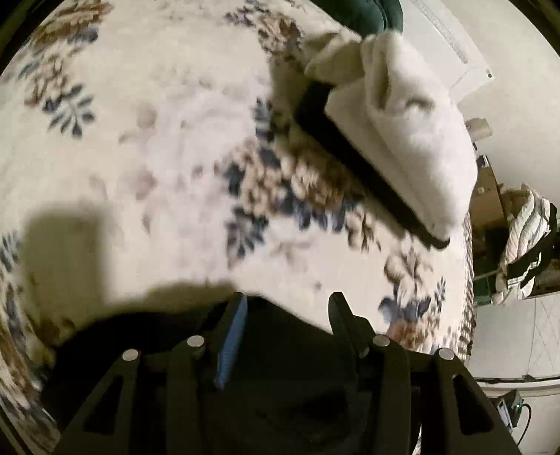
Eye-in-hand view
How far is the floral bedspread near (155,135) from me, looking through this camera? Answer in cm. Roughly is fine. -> 16 centimetres
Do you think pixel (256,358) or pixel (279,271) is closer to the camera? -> pixel (256,358)
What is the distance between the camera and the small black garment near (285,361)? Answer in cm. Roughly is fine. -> 17 centimetres
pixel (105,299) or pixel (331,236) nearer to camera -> pixel (105,299)
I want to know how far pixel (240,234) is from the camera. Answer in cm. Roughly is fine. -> 18 centimetres
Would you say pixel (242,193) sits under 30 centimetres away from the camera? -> yes
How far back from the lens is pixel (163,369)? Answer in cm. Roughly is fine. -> 6 centimetres
